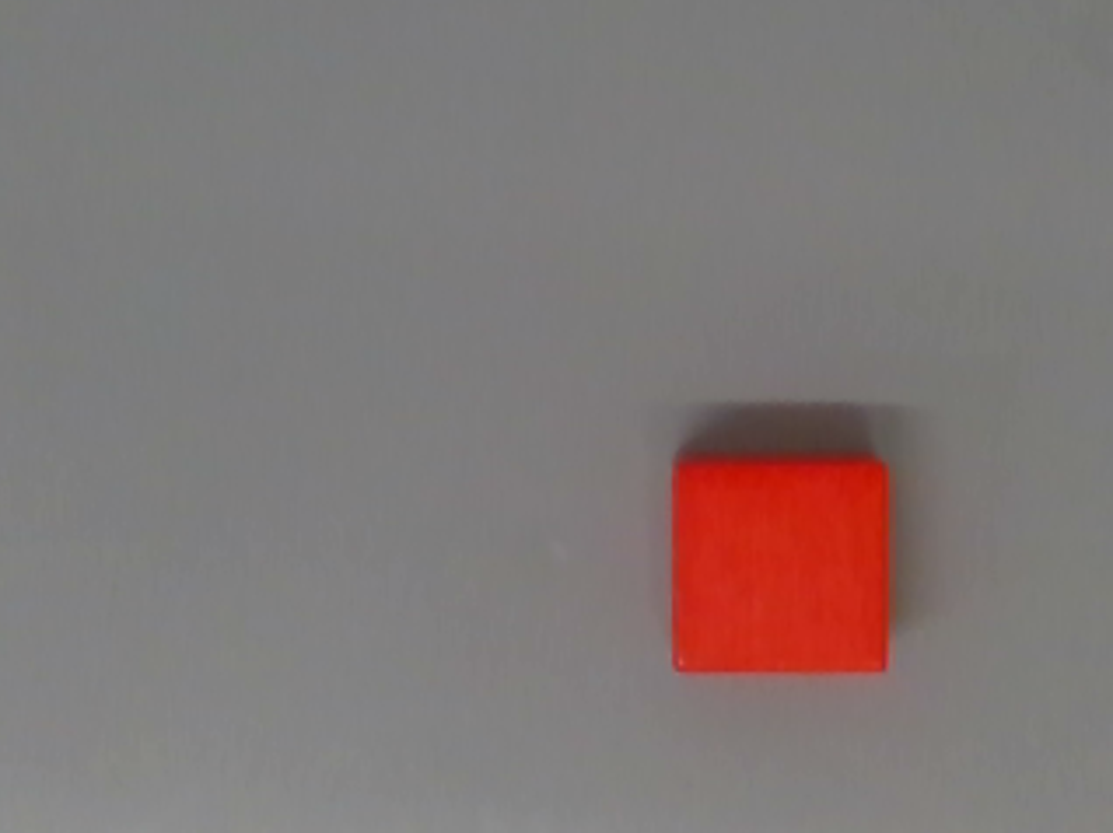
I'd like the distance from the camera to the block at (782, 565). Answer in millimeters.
438 mm, roughly.
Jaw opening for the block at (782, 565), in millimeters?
44 mm
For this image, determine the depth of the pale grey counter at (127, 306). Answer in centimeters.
45.8 cm, roughly.
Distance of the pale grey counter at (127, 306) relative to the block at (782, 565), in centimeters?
My estimate is 15.0 cm.
